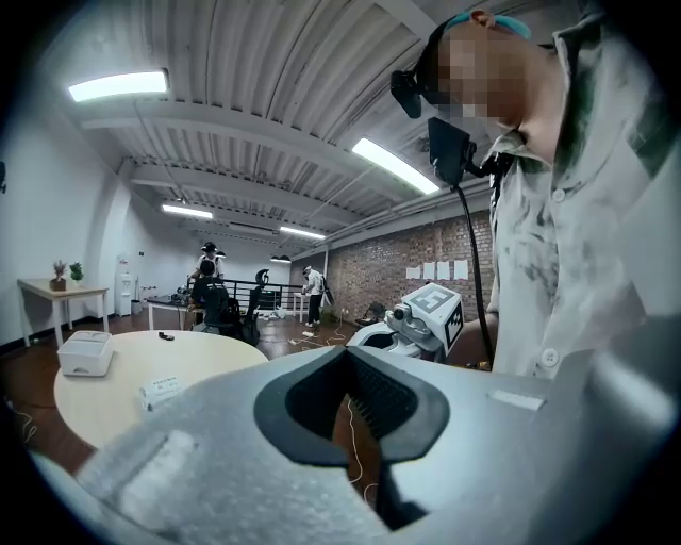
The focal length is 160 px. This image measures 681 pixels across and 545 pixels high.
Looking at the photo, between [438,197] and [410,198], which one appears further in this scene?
[410,198]

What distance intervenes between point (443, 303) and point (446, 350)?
0.217 feet

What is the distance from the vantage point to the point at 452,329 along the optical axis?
0.626 feet

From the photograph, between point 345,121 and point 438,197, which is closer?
point 345,121

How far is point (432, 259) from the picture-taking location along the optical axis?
2565mm

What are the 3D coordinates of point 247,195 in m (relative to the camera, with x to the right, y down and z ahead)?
(-1.803, -1.414, 2.647)

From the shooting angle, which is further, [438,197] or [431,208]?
[431,208]

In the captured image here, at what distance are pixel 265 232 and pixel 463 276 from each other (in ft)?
17.36

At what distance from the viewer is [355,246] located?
4.58m

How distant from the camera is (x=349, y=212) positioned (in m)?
3.96

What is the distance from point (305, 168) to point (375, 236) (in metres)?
2.27

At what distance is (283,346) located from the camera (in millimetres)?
2564

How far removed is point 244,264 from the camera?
5.21 metres

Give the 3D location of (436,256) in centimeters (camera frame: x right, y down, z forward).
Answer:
(161.9, -22.6, 250.0)

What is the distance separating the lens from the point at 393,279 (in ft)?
10.82

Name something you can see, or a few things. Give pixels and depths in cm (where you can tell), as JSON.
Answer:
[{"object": "white wipes pack", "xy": [162, 391]}, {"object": "red brick wall", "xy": [389, 270], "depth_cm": 339.9}, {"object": "round beige table", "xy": [217, 359], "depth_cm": 61.7}, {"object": "white ribbed ceiling", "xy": [267, 86]}]

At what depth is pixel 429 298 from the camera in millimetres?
225

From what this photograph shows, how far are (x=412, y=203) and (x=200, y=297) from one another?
320.3 centimetres
